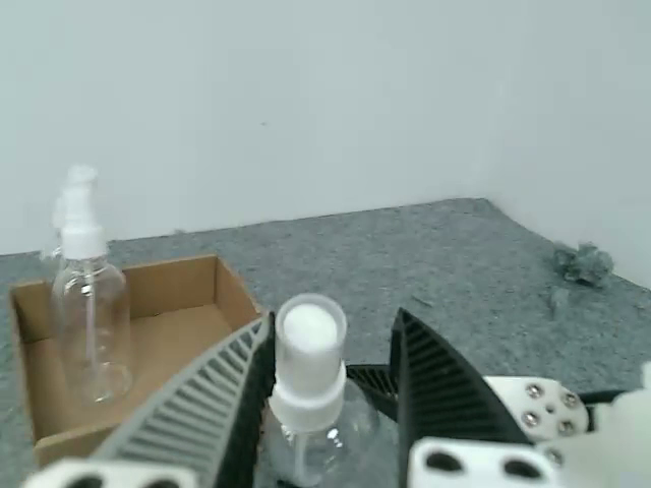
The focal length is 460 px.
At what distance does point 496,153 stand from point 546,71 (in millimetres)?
146

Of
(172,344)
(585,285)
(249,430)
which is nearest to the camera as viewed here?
(249,430)

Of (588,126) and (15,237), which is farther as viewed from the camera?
(588,126)

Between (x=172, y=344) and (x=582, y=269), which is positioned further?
(x=582, y=269)

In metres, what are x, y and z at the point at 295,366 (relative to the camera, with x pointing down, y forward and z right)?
(0.034, 0.131, -0.008)

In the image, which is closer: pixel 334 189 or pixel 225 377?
pixel 225 377

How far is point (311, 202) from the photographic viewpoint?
0.66 metres

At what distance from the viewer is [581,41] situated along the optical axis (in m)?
0.65

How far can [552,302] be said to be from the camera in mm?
542

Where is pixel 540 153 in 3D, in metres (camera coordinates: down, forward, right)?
(-0.151, 0.733, 0.345)

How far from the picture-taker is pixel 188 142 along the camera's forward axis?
524 millimetres

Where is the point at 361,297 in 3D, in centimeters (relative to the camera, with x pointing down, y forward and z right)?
(5.4, 49.7, 4.1)

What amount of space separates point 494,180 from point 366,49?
358 mm

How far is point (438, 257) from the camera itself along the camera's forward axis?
0.60 metres

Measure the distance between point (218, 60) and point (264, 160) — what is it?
0.13m

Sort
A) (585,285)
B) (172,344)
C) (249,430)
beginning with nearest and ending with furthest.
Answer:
(249,430)
(172,344)
(585,285)

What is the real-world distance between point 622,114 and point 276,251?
50.5 centimetres

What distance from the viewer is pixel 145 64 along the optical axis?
46.4 cm

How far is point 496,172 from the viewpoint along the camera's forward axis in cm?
80.1

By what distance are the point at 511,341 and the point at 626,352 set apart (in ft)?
0.43

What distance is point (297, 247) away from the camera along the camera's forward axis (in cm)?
56.6

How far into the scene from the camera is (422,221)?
0.68 meters

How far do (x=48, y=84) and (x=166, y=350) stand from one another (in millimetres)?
271
